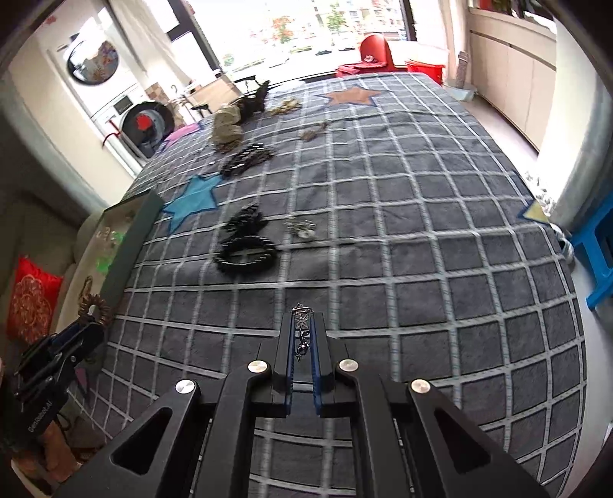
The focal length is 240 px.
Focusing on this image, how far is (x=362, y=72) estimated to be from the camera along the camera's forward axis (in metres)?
1.141

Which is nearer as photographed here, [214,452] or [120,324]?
[214,452]

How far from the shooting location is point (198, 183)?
13.09 inches

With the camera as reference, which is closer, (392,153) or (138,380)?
(138,380)

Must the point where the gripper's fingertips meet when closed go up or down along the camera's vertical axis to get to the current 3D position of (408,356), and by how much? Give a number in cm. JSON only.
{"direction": "down", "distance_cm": 2.6}

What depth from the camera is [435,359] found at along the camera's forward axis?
0.129 meters

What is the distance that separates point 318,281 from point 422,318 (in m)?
0.085

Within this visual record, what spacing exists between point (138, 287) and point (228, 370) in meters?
0.183

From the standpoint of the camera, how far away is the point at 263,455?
0.409 ft

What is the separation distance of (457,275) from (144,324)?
311 mm

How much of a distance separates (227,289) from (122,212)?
0.343 metres

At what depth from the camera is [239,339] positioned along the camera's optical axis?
180mm

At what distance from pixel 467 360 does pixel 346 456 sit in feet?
0.335

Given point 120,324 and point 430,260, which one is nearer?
point 430,260

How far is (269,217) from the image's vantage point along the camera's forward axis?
24.0cm

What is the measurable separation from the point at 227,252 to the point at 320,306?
11.0cm

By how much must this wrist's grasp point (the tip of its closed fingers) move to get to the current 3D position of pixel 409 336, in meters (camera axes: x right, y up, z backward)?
(0.074, -0.014, -0.014)

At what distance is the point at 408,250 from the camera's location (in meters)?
0.176

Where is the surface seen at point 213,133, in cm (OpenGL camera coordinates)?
(-16.3, 24.1, -37.5)

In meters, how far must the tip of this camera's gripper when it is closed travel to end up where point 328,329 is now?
0.041

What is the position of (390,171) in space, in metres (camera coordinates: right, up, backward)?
(0.097, 0.097, -0.226)

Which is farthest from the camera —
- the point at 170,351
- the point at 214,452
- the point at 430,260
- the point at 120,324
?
the point at 120,324

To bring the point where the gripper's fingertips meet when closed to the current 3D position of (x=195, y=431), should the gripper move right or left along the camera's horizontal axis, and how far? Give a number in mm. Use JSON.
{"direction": "left", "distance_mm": 31}

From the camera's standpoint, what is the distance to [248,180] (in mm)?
288

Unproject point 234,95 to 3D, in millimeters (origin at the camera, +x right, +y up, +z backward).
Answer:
(-506, 1296, -1447)

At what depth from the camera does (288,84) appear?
156.2cm

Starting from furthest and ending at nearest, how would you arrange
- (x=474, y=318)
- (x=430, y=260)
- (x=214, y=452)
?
1. (x=430, y=260)
2. (x=474, y=318)
3. (x=214, y=452)
